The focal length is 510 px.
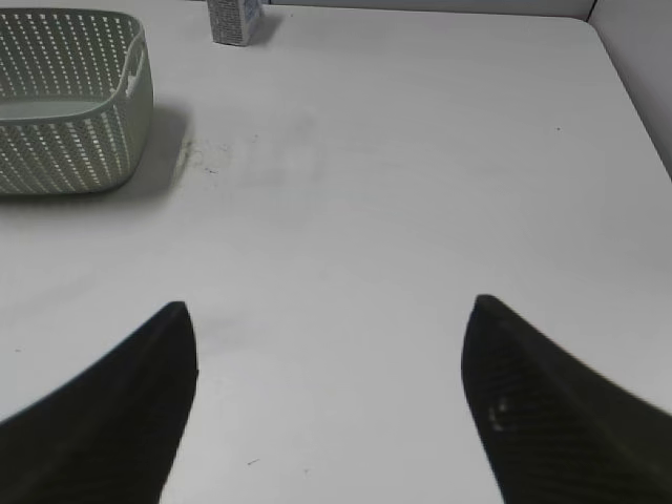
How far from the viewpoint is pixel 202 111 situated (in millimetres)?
498

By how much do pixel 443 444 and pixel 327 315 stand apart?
11.0 cm

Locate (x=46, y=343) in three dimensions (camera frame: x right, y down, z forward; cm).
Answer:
(-19.1, 7.3, 34.0)

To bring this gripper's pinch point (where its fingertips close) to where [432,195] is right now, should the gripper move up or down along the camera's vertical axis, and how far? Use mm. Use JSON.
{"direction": "up", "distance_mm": 56}

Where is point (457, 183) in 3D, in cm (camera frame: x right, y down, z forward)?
(10.2, -4.2, 44.2)

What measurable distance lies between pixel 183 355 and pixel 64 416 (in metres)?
0.035

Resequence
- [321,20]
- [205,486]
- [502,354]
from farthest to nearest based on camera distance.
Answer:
[321,20], [205,486], [502,354]

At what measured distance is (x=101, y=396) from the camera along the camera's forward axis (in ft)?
0.261

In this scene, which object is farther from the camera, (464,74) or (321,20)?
(321,20)

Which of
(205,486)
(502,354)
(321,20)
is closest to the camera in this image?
(502,354)

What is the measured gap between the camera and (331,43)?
580 millimetres

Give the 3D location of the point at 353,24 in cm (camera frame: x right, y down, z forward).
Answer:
(1.8, -24.4, 60.8)

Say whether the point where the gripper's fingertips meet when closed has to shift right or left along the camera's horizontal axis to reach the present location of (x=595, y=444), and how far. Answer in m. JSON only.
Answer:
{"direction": "right", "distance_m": 0.034}

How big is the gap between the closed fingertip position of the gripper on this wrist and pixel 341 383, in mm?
216

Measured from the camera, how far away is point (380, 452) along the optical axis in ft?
0.985

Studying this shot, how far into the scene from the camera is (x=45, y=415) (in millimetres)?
75

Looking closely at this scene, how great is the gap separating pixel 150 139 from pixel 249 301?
203 mm

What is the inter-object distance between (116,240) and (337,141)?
20.7 centimetres

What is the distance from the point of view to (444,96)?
52.1 cm

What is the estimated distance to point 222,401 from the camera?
317 mm

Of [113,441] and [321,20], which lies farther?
[321,20]

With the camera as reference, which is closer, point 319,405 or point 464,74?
point 319,405

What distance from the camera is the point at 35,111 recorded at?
0.485 m

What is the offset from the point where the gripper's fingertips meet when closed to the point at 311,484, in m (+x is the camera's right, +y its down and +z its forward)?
(-0.014, 0.115, 0.168)

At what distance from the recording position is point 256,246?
1.294 ft

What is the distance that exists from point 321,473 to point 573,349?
7.21 inches

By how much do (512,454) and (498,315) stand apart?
2.6 cm
